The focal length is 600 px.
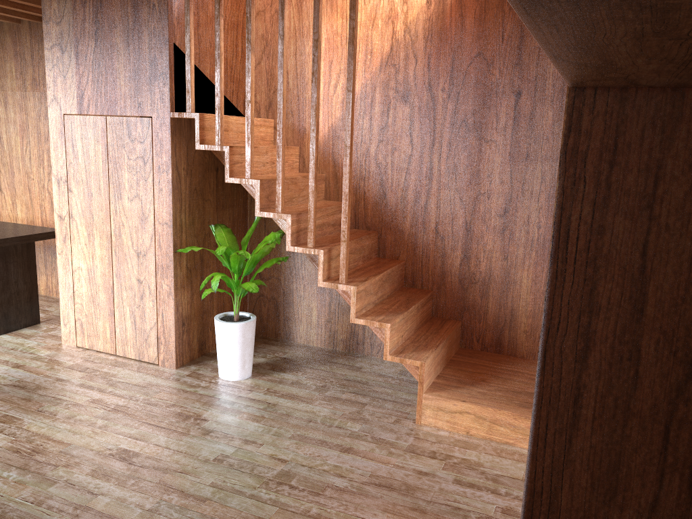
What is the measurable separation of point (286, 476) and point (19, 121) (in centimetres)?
415

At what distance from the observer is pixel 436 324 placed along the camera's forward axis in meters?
3.79

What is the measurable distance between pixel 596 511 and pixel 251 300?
4.24m

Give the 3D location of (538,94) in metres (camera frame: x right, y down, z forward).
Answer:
(1.06, -0.97, 3.47)

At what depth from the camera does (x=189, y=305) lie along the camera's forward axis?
12.7 ft

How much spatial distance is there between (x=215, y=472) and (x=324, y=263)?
1209mm

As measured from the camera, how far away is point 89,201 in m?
3.86

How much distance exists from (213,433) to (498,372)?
1641 millimetres

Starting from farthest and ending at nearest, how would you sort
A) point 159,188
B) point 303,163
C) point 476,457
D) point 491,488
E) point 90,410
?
1. point 303,163
2. point 159,188
3. point 90,410
4. point 476,457
5. point 491,488

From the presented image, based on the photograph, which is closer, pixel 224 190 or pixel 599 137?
pixel 599 137

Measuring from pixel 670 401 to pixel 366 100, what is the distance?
3718 millimetres

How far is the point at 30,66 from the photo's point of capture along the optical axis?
4967mm

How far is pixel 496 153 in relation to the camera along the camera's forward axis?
362 centimetres

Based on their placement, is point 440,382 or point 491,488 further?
point 440,382

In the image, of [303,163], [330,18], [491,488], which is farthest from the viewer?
[303,163]

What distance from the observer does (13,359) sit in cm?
387

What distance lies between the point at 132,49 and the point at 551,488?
373cm

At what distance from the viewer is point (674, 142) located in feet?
1.04

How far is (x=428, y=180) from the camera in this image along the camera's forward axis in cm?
381

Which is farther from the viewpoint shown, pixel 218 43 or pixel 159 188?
pixel 159 188

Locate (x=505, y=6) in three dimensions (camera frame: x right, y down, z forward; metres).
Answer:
(0.87, -1.48, 3.46)

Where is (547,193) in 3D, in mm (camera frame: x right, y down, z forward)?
(1131, -410, 3543)

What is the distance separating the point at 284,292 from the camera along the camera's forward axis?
14.3 feet
